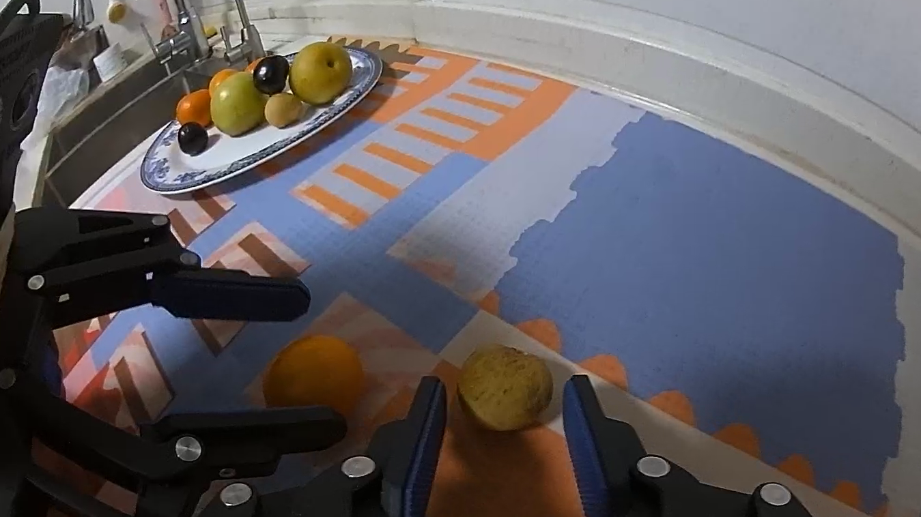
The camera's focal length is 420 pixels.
[request] Within the frame, could more equal-width items be lined up side by side to the right of the brown-yellow round fruit @ (321, 67) than to its left?
1) no
2) yes
[reply] 2
[request] In a Ken Burns effect going from the rough yellow-brown fruit @ (506, 385) to the orange @ (317, 370), does the view drift left or right?
1) right
2) left
[reply] 2
[request] If someone said the orange @ (317, 370) is to the right of the rough yellow-brown fruit @ (506, 385) in this photo, would they be wrong?
1) yes
2) no
[reply] 1
[request] With focus locked on the rough yellow-brown fruit @ (506, 385), does the brown-yellow round fruit @ (321, 67) sit behind the focus or in front of the focus?
1) in front of the focus
2) behind the focus
[reply] 2
